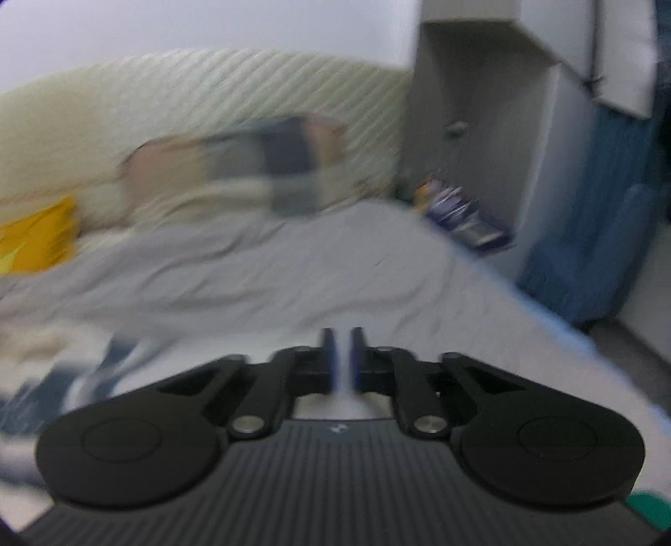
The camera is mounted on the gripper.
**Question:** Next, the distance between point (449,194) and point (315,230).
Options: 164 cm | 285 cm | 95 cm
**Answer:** 95 cm

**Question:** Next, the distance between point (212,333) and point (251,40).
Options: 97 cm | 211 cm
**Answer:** 97 cm

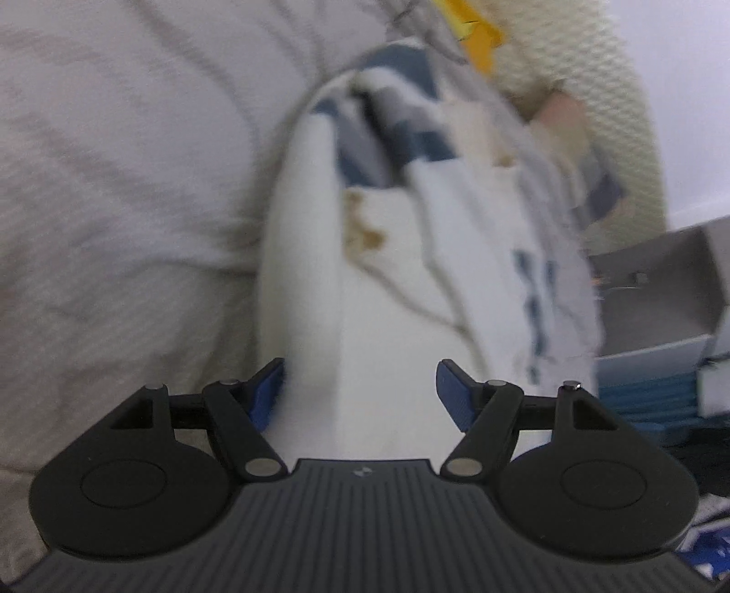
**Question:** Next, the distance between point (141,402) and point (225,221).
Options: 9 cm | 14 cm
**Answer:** 14 cm

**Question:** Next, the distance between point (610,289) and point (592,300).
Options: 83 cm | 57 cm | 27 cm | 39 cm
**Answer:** 83 cm

